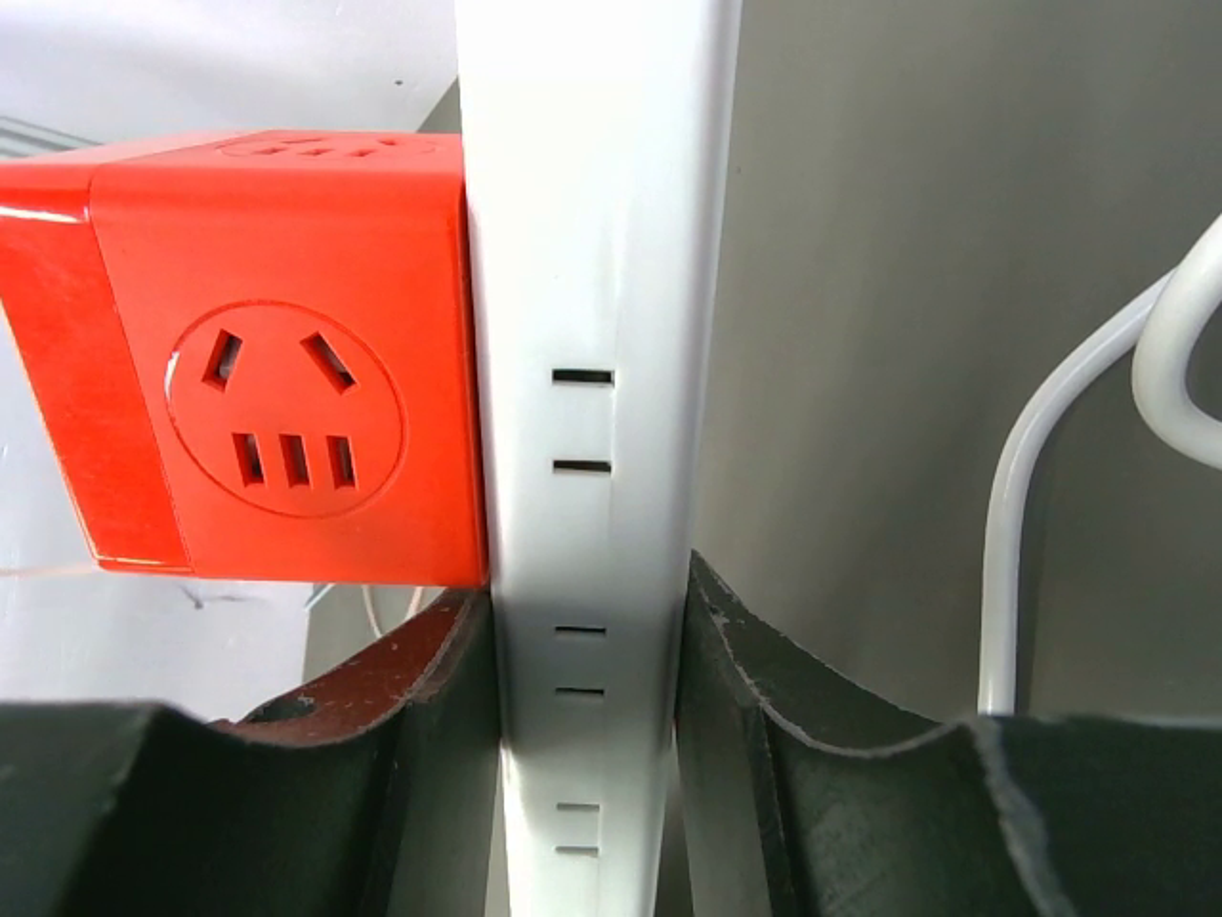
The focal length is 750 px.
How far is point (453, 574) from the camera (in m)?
0.114
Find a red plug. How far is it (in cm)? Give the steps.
Pixel: (239, 310)
Edge pixels: (30, 379), (472, 352)
Size in the image = sqrt((472 - 30)^2 + (379 - 352)^2) = 443 px
Physical size: about 6.0 cm
Depth = focal length * physical size / size in the image = 750 * 6.0 / 443 = 10.2 cm
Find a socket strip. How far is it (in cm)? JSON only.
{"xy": [596, 104], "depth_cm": 8.1}
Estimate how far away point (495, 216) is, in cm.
8.7
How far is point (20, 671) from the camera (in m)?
0.777
